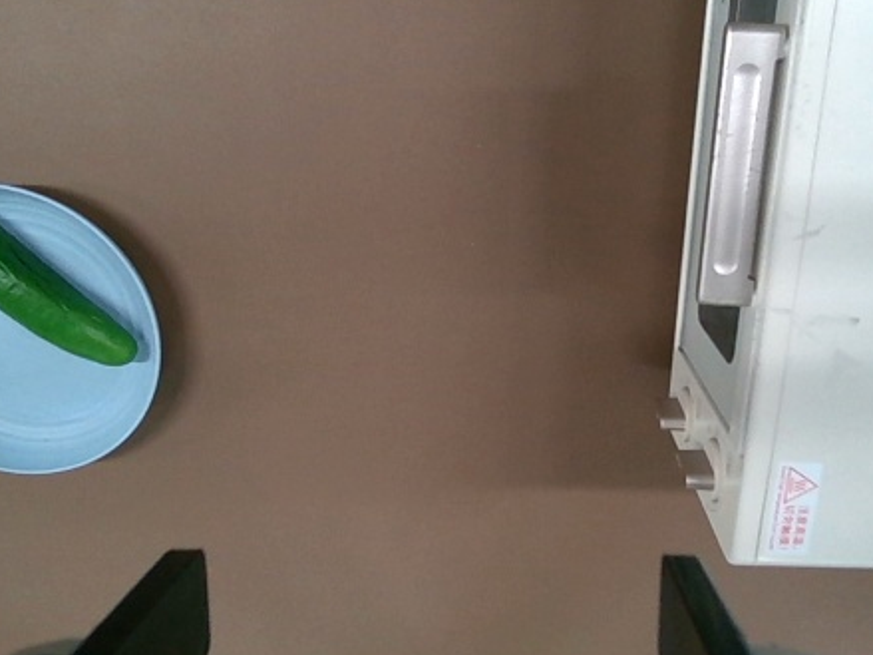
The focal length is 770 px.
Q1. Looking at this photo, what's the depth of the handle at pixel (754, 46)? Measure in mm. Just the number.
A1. 346

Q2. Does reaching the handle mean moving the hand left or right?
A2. right

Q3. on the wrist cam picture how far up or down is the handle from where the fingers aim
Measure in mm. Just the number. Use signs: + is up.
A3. 139

